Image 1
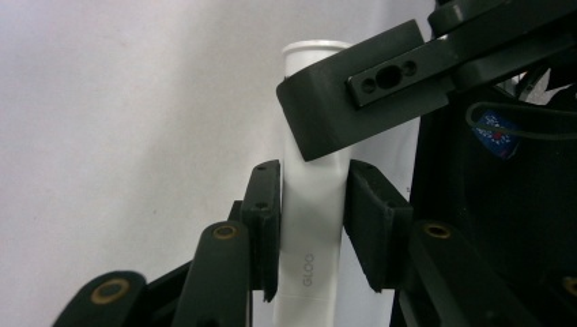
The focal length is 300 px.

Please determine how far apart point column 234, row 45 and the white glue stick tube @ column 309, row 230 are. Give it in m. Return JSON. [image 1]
{"result_m": 0.132}
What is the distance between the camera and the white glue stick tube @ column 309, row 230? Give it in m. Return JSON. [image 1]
{"result_m": 0.087}
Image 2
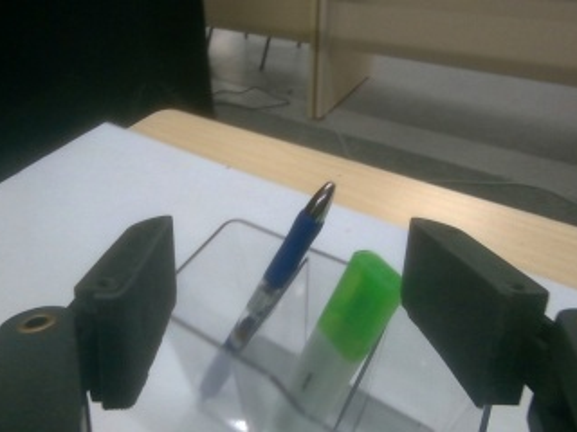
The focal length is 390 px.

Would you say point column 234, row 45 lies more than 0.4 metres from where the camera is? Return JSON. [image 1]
{"result": false}
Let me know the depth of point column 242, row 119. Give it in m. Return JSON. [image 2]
{"result_m": 1.815}
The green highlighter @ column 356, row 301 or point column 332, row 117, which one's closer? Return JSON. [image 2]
{"result": "green highlighter @ column 356, row 301"}
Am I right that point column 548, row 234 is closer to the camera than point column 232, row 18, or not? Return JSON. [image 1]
{"result": false}
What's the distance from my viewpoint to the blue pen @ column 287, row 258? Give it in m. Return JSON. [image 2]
{"result_m": 0.173}
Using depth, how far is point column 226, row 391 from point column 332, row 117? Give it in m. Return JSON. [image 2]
{"result_m": 1.728}
